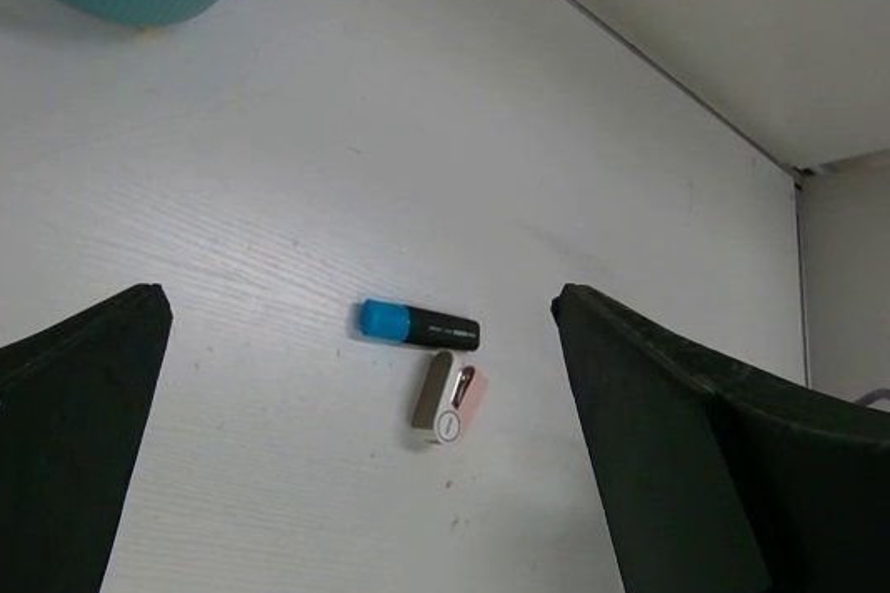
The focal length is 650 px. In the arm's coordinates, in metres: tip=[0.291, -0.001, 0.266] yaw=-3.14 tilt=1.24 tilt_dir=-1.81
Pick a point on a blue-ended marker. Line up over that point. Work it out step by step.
Blue-ended marker: pixel (385, 320)
Where the gripper would land: (106, 365)
Gap right in the picture ≈ 0.174 m
Gap up in the picture ≈ 0.036 m
Picture right, in the arm's axes = (cos(yaw), sin(yaw)) = (cos(-3.14), sin(-3.14)) = (-1.000, -0.002)
Picture up, in the arm's axes = (-sin(yaw), cos(yaw)) = (0.002, -1.000)
Move = gap right × picture right + gap up × picture up = 0.174 × (-1.000, -0.002) + 0.036 × (0.002, -1.000) = (-0.174, -0.036) m
Target = tip + move = (0.291, -0.001) + (-0.174, -0.036) = (0.117, -0.037) m
Length of the move = √((-0.174)² + (-0.036)²) = 0.178 m
Already lined up (within 0.02 m)? 0.178 ≥ 0.02, so no
